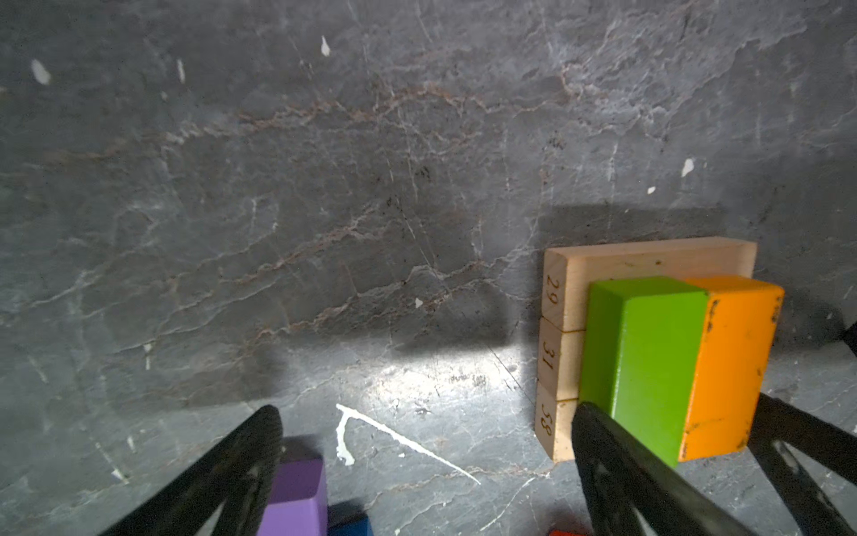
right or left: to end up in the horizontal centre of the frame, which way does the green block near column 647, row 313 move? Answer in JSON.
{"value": "left"}
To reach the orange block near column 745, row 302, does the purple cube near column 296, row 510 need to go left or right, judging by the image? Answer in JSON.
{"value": "right"}
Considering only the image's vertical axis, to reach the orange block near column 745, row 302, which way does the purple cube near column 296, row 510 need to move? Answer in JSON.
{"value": "up"}
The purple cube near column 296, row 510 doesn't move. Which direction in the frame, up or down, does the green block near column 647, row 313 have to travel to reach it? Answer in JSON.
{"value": "down"}
